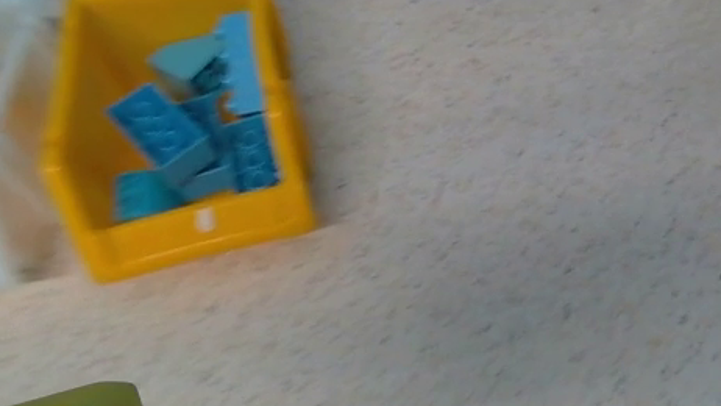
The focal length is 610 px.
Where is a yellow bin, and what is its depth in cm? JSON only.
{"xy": [116, 24], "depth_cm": 38.5}
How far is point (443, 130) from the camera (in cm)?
39.4
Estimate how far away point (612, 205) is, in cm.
35.5
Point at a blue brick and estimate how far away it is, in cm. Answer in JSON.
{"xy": [178, 149], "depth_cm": 34.0}
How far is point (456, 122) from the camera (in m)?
0.397
